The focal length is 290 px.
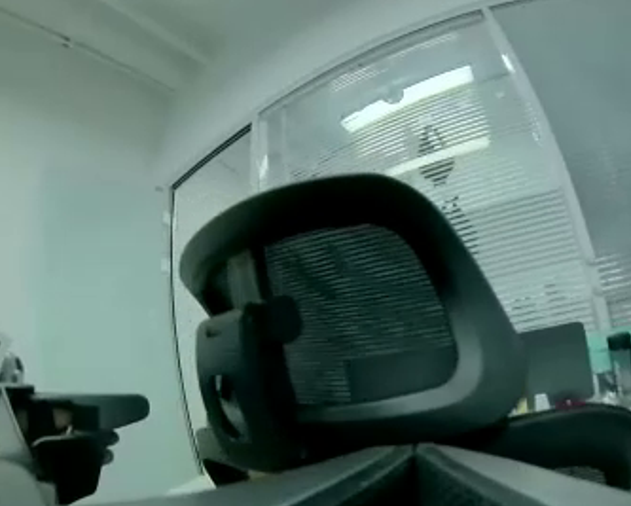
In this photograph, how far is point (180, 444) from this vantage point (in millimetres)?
1599

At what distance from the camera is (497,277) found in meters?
0.78

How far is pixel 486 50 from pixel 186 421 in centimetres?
253.9

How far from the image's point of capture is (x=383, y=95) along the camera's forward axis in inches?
47.65

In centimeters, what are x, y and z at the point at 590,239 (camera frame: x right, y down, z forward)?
(79.5, -7.6, 59.7)

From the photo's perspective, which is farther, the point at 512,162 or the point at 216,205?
the point at 216,205

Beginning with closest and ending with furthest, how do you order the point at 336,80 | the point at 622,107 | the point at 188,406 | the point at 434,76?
the point at 622,107, the point at 434,76, the point at 336,80, the point at 188,406

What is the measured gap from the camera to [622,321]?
1.598 feet

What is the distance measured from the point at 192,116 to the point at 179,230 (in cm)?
84.8

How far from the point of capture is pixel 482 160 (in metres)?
0.89

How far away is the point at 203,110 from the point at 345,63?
3.886 ft

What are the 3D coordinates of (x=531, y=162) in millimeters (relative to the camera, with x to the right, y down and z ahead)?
(689, -341, 769)

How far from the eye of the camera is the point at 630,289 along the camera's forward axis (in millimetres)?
490

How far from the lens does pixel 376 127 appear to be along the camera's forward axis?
1205 millimetres

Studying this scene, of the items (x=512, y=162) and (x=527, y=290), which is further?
(x=512, y=162)

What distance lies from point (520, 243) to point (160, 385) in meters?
2.06

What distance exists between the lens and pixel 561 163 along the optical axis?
0.69 metres

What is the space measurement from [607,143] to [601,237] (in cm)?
34.4

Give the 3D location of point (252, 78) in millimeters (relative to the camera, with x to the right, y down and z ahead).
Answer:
(-439, -1090, 1790)

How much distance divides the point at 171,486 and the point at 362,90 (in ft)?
7.94

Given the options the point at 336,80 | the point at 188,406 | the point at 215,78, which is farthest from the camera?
the point at 215,78

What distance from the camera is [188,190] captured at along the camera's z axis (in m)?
2.07

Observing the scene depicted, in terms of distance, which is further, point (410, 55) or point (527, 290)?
point (410, 55)
